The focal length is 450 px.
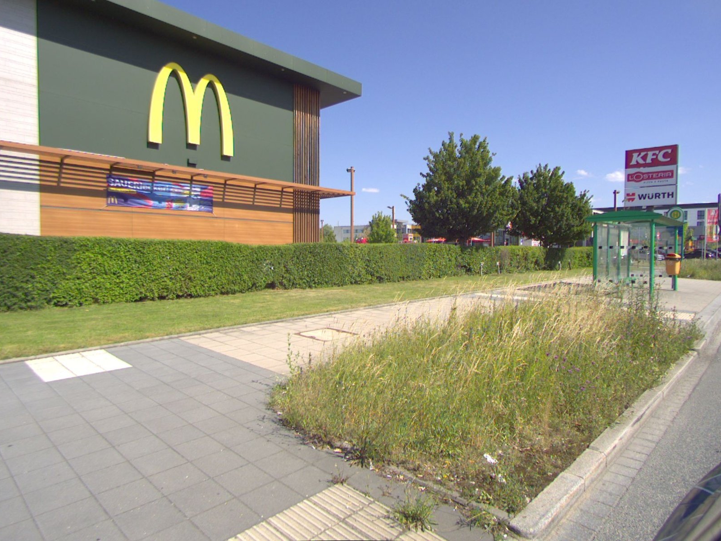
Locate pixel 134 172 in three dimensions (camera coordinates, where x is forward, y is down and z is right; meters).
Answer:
(15.68, -3.35, -8.07)

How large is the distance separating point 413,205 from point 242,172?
799 cm

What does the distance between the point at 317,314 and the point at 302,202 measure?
12930 mm

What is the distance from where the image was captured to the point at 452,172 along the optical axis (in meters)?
20.7

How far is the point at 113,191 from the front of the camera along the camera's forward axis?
1518 centimetres

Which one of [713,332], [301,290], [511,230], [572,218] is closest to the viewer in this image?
[713,332]

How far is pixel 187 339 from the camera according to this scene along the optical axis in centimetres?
674

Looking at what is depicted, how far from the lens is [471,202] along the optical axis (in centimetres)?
2121

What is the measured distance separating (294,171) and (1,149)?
10959 millimetres

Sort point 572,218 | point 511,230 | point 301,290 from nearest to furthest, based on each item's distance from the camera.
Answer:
point 301,290
point 572,218
point 511,230

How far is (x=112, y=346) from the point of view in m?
6.18

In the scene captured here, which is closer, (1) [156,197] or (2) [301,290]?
(2) [301,290]

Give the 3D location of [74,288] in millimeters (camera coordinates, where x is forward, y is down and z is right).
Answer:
(9341, 364, -6061)

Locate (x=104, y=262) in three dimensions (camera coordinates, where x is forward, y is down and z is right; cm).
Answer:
(969, -18, -563)

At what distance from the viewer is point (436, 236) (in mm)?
23304

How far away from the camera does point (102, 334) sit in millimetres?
6731

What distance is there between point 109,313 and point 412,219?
15354 mm

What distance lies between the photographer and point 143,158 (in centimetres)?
1591

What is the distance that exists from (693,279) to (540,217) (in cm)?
846

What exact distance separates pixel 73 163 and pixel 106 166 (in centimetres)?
97

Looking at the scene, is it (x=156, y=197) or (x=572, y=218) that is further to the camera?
(x=572, y=218)

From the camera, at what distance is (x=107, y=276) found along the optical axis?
32.0 feet

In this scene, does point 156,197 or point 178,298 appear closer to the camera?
point 178,298
